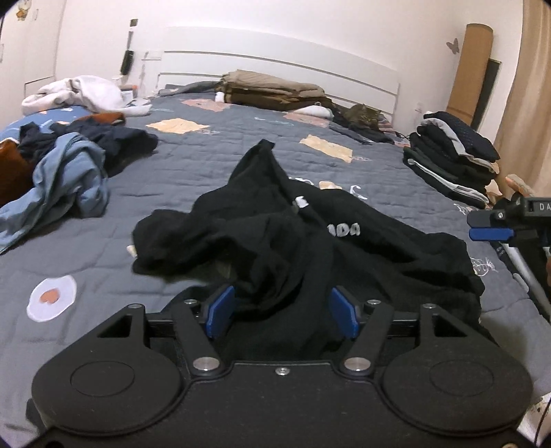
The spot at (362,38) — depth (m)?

1.446 metres.

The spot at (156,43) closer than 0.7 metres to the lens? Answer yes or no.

No.

